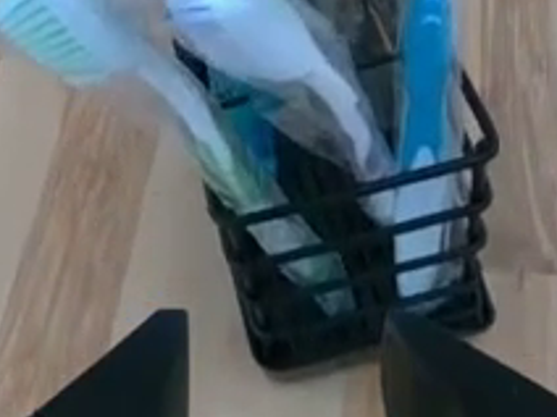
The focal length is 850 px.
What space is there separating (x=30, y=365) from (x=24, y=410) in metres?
0.02

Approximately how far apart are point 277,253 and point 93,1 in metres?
0.10

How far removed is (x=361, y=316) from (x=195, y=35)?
0.487ft

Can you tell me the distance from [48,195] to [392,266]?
16.8 centimetres

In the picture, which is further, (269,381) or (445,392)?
(269,381)

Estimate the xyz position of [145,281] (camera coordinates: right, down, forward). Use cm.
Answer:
(-5.1, 2.8, 32.4)

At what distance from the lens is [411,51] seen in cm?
22.5

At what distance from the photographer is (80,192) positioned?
13.83 inches

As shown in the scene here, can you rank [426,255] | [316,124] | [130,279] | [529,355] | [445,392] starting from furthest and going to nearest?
[130,279], [529,355], [426,255], [316,124], [445,392]

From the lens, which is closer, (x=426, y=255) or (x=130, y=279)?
(x=426, y=255)

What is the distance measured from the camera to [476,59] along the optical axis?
35.9 cm

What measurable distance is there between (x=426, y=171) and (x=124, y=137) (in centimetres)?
18.5

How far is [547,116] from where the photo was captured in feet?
1.11

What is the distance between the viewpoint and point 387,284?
261 millimetres

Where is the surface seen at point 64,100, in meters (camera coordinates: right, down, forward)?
(-0.098, -0.049, 0.380)

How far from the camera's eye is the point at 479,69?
0.36m

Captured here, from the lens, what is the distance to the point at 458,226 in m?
0.24

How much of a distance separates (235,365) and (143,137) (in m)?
0.12

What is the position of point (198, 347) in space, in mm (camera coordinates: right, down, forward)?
(-30, 50, 307)

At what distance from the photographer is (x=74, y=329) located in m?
0.32

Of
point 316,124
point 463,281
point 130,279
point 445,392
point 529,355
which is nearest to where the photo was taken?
point 445,392

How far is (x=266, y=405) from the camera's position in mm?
291
